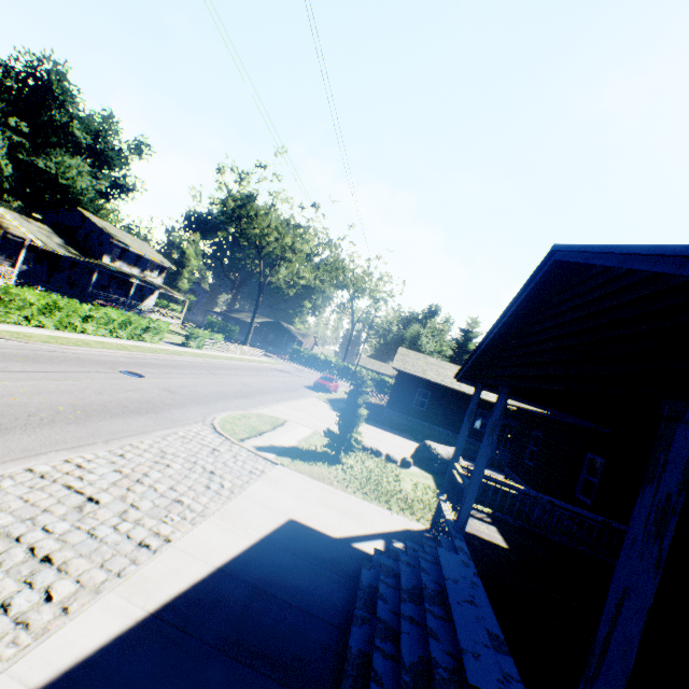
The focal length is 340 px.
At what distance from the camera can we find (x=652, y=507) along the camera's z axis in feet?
9.26

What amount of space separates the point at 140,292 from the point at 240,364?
78.2 ft

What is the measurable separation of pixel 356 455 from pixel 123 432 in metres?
9.09

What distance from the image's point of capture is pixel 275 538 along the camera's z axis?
697 cm

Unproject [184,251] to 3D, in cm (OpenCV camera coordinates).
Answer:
(-3405, -1983, 7338)

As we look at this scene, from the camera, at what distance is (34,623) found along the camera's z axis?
3.82 meters

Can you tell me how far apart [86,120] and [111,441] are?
64913 millimetres

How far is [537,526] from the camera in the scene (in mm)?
14008

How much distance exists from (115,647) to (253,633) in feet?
5.35

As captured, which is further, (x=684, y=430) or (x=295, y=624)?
(x=295, y=624)

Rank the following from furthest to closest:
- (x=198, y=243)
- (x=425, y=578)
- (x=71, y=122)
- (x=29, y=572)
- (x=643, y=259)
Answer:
(x=198, y=243)
(x=71, y=122)
(x=425, y=578)
(x=29, y=572)
(x=643, y=259)

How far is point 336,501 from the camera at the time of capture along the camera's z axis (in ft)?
32.1

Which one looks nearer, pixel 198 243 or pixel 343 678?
pixel 343 678

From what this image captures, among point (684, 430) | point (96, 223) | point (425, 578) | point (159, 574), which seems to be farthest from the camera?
point (96, 223)

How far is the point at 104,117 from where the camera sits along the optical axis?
55.7 metres

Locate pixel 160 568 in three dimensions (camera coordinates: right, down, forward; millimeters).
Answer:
(-2772, 3390, 5203)

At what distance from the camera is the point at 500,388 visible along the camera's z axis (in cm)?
784

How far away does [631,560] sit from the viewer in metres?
2.85

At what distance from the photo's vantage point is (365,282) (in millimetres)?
71188

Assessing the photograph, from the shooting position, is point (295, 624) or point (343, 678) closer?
point (343, 678)

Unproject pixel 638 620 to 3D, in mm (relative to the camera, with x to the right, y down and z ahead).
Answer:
(2364, 2217, 2766)

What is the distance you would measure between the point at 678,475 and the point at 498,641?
3354 mm

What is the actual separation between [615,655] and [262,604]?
4.43 m
